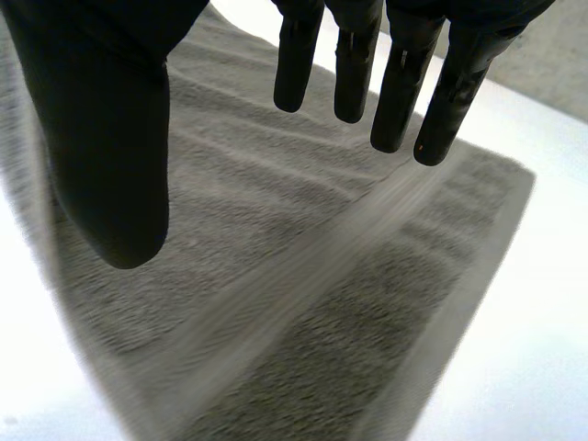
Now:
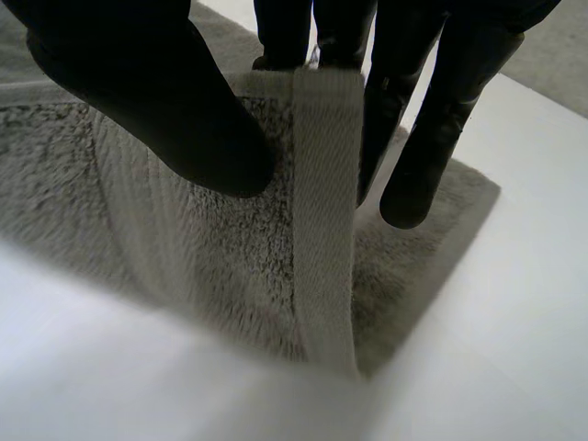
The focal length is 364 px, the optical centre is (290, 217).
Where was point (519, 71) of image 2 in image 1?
[523, 84]
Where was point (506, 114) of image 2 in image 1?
[523, 124]
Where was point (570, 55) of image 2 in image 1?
[571, 68]
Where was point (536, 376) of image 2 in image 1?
out of view
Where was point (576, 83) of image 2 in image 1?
[579, 93]
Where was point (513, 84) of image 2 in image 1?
[519, 97]
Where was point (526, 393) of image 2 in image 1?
out of view
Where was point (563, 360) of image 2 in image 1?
out of view
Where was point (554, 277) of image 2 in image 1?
out of view
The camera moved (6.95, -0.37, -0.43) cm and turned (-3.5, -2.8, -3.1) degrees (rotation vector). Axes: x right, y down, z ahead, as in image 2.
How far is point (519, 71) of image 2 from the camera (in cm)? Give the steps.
Same point in image 1: (523, 84)
Lens distortion: small
With the camera's turn undone = (523, 84) rotated by (3.5, 2.8, 3.1) degrees = (563, 67)
Disparity in x = 563 − 519 = 44 px
Pixels from centre = 563 − 290 = 273 px
Depth = (focal length × move right − pixels from centre × move ahead) / disparity = (364 × 6.95 − 273 × (-0.43)) / 44 = (2529.8 − (-117.39)) / 44 = 2647.19 / 44 = 60.2 cm
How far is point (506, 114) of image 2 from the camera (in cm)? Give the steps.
Same point in image 1: (523, 124)
Lens distortion: small
With the camera's turn undone = (523, 124) rotated by (3.5, 2.8, 3.1) degrees = (559, 110)
Disparity in x = 559 − 506 = 53 px
Pixels from centre = 559 − 290 = 269 px
Depth = (focal length × move right − pixels from centre × move ahead) / disparity = (364 × 6.95 − 269 × (-0.43)) / 53 = (2529.8 − (-115.67)) / 53 = 2645.47 / 53 = 49.9 cm
